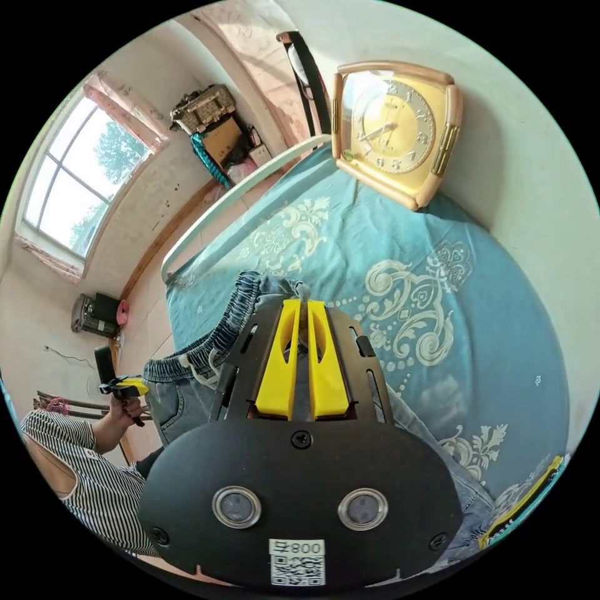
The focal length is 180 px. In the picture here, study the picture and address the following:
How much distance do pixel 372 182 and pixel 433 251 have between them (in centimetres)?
26.8

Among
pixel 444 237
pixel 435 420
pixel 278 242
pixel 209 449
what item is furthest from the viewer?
pixel 278 242

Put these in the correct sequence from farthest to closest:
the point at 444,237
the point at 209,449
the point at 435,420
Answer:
the point at 444,237 → the point at 435,420 → the point at 209,449

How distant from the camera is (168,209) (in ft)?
6.210

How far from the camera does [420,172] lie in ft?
0.917

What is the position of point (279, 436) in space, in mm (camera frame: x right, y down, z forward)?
(-7, 41, 45)

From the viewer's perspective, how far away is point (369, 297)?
353mm

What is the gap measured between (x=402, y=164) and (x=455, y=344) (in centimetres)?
43.1

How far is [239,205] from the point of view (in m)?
1.618

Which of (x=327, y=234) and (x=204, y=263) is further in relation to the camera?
(x=204, y=263)

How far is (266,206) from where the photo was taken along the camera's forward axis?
0.552 m

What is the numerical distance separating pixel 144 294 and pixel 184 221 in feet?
4.157

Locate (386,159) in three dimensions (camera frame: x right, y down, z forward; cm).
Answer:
(22.6, -39.0, 33.9)

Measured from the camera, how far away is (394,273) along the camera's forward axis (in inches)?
13.59

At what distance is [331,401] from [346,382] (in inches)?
0.42

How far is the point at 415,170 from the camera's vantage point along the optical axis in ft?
0.949

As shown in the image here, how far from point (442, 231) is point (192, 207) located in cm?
291.5

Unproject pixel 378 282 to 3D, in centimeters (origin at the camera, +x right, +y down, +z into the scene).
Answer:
(16.4, -4.8, 35.3)

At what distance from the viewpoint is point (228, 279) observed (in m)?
0.515

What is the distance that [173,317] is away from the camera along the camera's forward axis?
1.875ft

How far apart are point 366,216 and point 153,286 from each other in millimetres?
2739

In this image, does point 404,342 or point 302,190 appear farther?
point 302,190

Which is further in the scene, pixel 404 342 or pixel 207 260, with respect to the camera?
pixel 207 260
